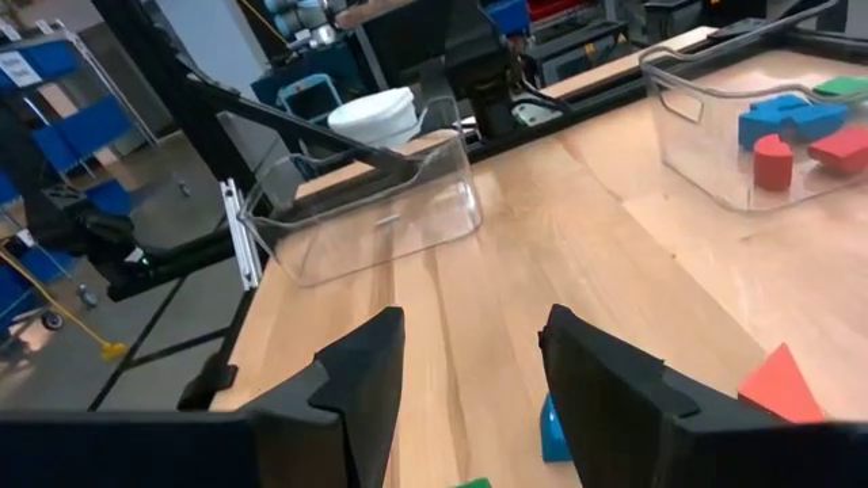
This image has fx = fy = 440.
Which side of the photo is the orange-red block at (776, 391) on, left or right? Right.
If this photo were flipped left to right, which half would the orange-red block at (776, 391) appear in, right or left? Left.
